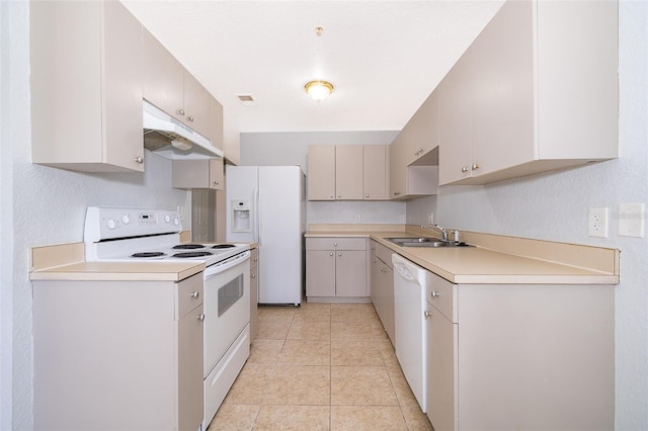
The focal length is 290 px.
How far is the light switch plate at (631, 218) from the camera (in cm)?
101.2
